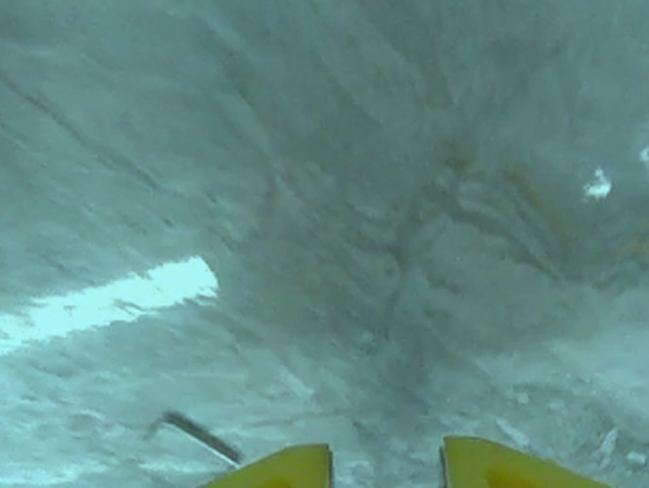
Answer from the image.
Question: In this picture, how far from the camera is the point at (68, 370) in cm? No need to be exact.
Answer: 11 centimetres

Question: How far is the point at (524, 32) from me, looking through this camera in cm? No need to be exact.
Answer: 9 centimetres

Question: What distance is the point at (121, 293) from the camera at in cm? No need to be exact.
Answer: 11 centimetres

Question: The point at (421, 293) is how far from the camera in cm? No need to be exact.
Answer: 11 centimetres

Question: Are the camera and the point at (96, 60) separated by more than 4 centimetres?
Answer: yes

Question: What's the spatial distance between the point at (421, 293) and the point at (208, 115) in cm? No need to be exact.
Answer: 3 centimetres

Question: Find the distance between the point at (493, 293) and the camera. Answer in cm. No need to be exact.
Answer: 11 centimetres

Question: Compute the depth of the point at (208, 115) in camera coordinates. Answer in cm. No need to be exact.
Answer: 10 centimetres

